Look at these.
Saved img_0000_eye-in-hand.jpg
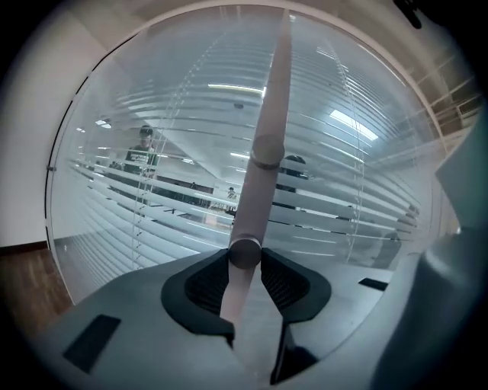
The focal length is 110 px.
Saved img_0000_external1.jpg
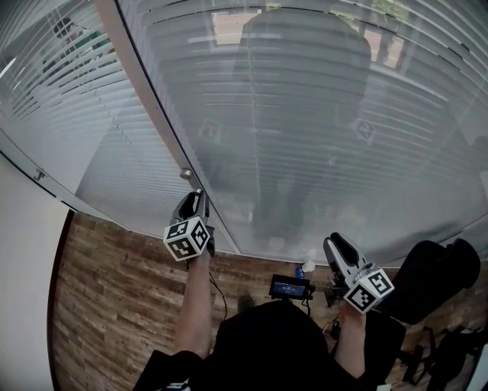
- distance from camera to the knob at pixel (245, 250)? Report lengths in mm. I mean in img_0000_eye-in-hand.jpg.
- Looks like 96 millimetres.
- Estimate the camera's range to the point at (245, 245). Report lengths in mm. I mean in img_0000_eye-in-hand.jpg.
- Close to 97 millimetres.
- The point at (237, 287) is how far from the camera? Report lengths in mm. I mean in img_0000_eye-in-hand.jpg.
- The depth is 103 millimetres.
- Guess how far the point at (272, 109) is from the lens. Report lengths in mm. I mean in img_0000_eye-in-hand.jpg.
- Depth: 110 millimetres.
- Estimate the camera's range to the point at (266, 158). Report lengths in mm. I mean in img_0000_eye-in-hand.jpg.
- The depth is 105 millimetres.
